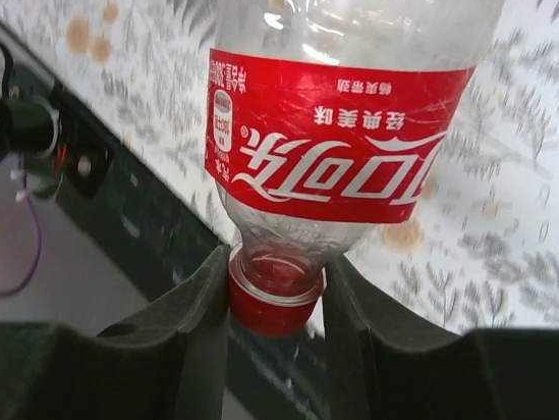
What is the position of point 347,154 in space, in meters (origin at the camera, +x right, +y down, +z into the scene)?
(0.014, -0.011, 0.079)

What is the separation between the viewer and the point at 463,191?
0.278m

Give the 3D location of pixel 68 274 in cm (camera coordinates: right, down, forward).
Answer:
(-26.2, 8.0, 49.9)

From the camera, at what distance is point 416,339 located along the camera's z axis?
6.5 centimetres

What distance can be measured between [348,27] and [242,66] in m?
0.022

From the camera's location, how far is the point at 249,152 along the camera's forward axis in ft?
0.278

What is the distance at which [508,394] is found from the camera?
0.105ft

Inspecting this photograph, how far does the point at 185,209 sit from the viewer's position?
39.7 centimetres

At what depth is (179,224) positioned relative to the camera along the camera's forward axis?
0.404m

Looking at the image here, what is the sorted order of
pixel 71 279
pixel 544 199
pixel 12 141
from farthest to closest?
pixel 71 279 > pixel 12 141 > pixel 544 199

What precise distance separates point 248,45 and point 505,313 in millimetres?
276

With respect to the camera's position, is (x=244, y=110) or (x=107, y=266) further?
(x=107, y=266)

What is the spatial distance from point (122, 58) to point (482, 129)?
1.139ft

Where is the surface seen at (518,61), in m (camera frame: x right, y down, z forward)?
(0.154, -0.096, 0.252)

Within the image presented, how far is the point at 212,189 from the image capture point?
379 mm

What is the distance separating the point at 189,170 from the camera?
0.388 metres

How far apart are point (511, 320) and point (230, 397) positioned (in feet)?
0.885

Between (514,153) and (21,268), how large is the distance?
595mm

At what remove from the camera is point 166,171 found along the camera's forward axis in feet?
1.320

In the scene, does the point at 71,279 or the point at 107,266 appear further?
the point at 71,279

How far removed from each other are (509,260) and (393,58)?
9.71 inches

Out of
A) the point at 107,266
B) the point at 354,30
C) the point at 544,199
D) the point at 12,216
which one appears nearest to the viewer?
the point at 354,30

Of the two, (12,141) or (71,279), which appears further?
(71,279)
